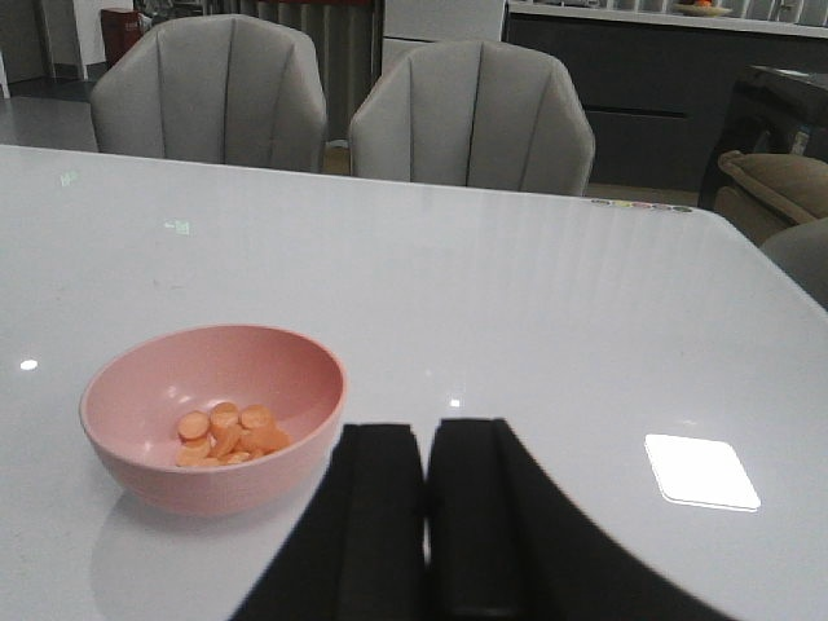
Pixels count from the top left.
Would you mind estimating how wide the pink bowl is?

Around 0.122 meters

